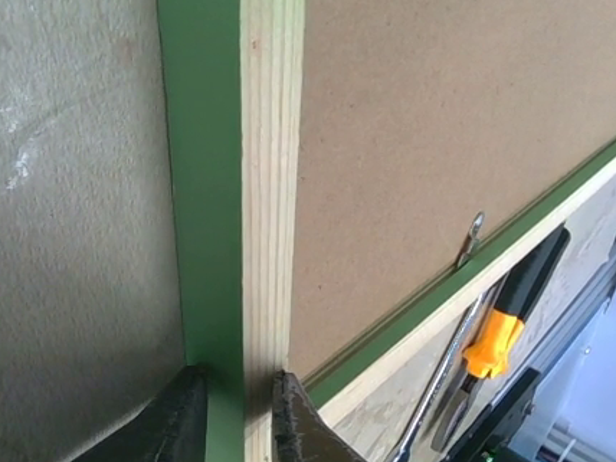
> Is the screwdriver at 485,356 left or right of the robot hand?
Right.
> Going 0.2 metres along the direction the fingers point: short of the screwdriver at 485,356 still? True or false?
False.
